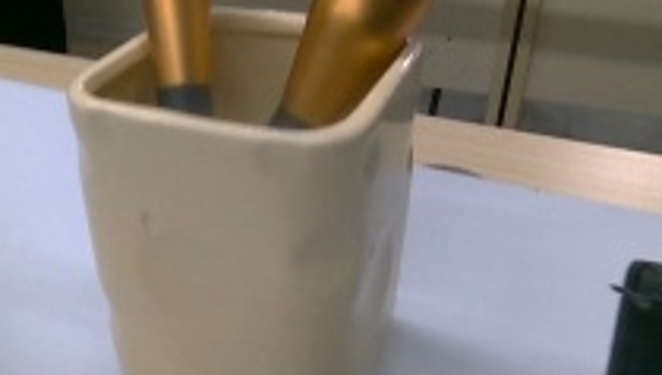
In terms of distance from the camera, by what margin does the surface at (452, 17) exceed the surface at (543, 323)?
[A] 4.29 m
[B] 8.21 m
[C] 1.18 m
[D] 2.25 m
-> [C]
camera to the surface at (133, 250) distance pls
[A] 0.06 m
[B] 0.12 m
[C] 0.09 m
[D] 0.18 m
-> [D]
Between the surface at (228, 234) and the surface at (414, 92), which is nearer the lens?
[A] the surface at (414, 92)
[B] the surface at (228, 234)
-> [B]
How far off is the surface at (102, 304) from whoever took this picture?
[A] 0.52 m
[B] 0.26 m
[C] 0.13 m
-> [B]
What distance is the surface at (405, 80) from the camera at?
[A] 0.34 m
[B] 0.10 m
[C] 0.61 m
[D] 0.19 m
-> [D]
